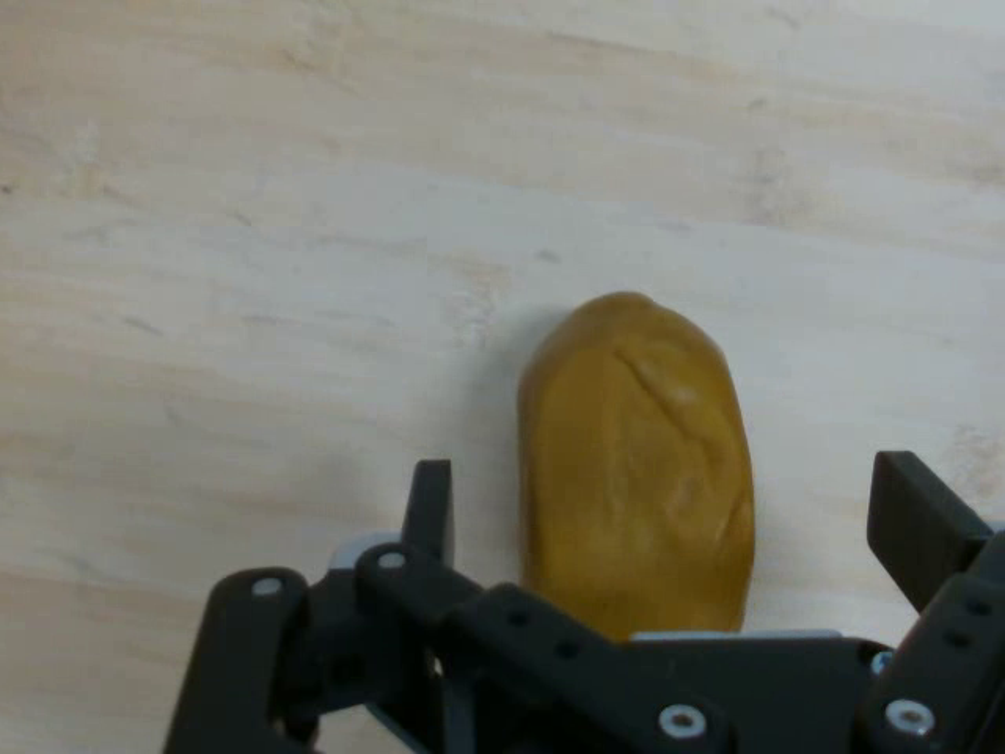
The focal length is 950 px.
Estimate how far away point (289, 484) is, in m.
0.23
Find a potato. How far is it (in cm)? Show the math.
Location: (636, 462)
Opposite edges: (521, 470), (750, 461)
Size in the image = sqrt((750 - 521)^2 + (470 - 461)^2) = 229 px
Actual size: about 4.7 cm
Depth = focal length * actual size / size in the image = 950 * 4.7 / 229 = 19.5 cm
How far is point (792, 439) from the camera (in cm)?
24.1
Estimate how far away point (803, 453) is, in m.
0.24
